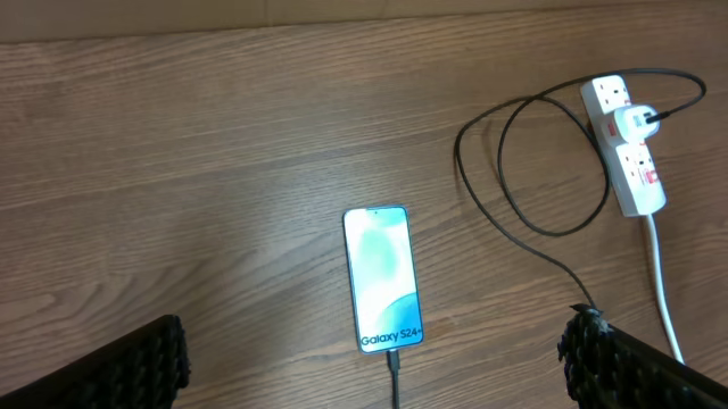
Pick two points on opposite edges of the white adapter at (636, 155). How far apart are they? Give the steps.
Real size ≈ 20.2 cm
Edge pixels: (609, 76), (656, 210)
Size in pixels = √((656 − 609)² + (210 − 76)²) = 142 px
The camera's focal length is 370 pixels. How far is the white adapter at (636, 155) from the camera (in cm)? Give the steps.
Depth = focal length × real size ÷ size in pixels = 370 × 20.2 ÷ 142 = 52.6 cm
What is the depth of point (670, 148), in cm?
57.7
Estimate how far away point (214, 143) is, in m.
0.40
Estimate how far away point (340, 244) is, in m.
0.42
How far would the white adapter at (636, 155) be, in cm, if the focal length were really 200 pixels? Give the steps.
Depth = focal length × real size ÷ size in pixels = 200 × 20.2 ÷ 142 = 28.5 cm
